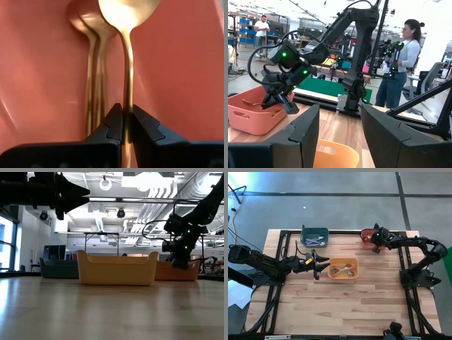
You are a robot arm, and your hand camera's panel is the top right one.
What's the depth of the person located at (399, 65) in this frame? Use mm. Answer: About 1795 mm
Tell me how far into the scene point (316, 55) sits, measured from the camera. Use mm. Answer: About 454 mm
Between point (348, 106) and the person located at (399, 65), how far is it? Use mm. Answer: About 1355 mm
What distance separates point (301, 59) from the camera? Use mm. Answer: About 451 mm
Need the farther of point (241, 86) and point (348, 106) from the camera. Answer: Point (241, 86)
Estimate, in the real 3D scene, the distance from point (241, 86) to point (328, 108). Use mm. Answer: About 2971 mm
